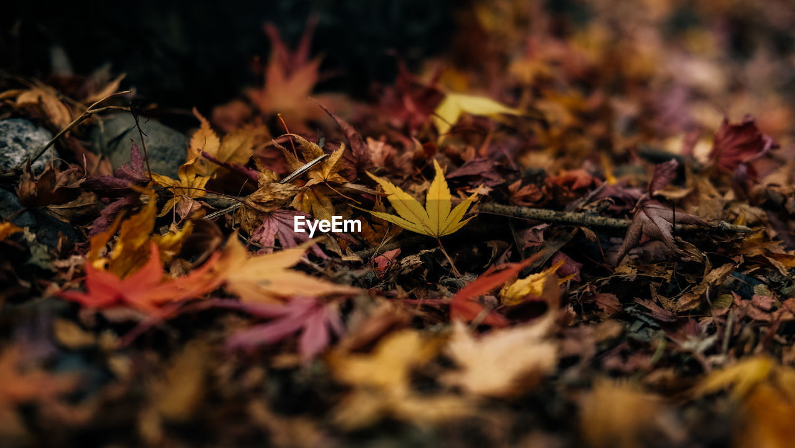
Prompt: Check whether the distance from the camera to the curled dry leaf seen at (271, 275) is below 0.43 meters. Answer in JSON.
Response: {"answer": true}

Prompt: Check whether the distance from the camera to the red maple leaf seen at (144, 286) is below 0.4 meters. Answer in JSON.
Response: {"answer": true}

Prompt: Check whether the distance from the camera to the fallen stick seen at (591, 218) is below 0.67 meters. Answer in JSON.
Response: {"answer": true}

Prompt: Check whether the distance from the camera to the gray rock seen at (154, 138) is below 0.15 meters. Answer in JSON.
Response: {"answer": false}

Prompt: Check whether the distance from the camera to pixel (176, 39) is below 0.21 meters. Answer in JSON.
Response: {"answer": false}

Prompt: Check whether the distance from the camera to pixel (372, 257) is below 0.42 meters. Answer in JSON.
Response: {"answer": true}

